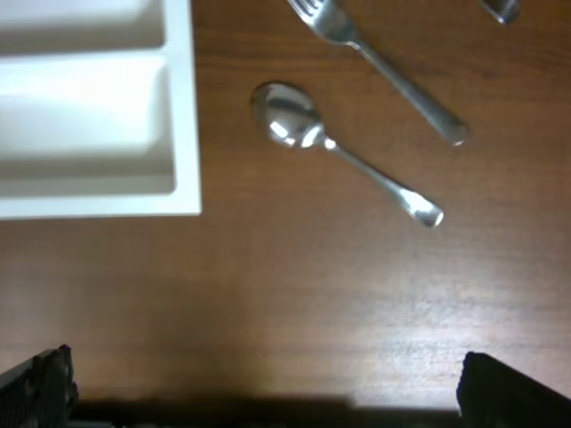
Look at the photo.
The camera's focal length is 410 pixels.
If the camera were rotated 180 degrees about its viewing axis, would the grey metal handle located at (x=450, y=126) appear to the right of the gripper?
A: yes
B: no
B
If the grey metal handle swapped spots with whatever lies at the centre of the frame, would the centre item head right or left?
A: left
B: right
B
